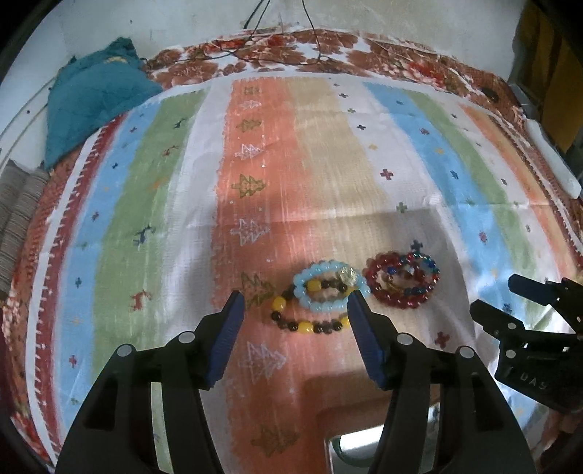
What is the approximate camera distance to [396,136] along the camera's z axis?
1.090 feet

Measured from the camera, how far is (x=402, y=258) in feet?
0.743

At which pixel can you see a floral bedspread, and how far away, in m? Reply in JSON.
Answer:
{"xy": [292, 47], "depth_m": 0.505}

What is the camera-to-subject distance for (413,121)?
1.200 ft

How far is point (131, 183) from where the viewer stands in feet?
0.914

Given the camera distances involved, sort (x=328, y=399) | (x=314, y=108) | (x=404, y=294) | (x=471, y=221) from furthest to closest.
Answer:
(x=314, y=108) → (x=471, y=221) → (x=404, y=294) → (x=328, y=399)

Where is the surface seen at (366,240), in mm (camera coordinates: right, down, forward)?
(80, -1, 243)

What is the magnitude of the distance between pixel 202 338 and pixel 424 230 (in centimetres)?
26.7

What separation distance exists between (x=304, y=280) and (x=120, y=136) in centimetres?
49.5

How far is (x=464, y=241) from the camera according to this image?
241 millimetres

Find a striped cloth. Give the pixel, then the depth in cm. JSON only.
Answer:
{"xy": [146, 204], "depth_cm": 25.7}

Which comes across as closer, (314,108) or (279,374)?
(279,374)

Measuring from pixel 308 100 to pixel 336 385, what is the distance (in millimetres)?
449

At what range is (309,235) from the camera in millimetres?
244

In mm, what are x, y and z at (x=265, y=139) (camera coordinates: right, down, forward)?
(-45, -153, 313)

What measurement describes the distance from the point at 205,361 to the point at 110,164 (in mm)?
445

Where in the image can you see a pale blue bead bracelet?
[330, 290]

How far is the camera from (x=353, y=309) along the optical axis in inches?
4.13

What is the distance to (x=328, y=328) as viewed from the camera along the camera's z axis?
0.195 m

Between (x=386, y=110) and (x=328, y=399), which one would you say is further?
(x=386, y=110)

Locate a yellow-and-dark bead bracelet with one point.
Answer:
[310, 323]
